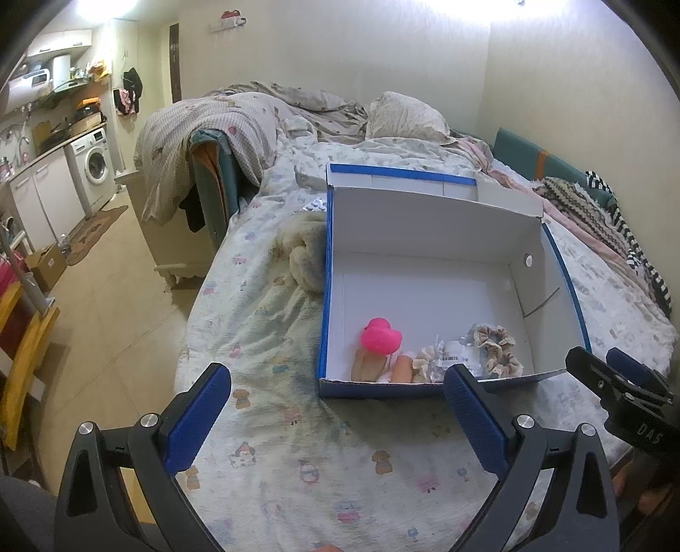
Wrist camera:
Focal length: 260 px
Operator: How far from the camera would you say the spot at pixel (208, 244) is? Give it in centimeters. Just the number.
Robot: 83.6
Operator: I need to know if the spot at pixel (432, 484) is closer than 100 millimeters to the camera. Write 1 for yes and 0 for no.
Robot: 0
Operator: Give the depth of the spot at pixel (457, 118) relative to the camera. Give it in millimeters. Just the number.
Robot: 1471
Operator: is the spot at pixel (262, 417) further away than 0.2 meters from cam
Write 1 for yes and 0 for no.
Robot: 1
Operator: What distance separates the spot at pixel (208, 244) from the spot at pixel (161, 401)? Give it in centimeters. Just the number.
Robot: 57.8
